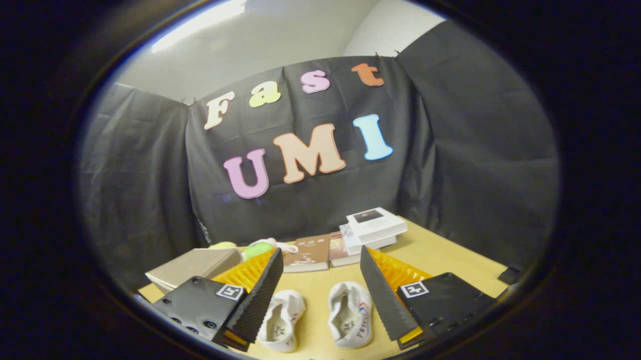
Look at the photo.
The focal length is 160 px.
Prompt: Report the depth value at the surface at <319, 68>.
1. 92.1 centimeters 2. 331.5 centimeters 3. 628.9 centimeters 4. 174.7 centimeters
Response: 1. 92.1 centimeters

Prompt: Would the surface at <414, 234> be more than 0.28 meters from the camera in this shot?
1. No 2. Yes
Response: 2. Yes

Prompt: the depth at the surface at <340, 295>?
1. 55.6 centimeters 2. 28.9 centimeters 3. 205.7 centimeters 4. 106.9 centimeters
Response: 2. 28.9 centimeters

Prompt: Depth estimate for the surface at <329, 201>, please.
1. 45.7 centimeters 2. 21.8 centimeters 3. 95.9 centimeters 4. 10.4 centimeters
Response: 3. 95.9 centimeters

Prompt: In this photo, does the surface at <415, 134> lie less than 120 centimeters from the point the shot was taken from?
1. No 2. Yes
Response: 2. Yes

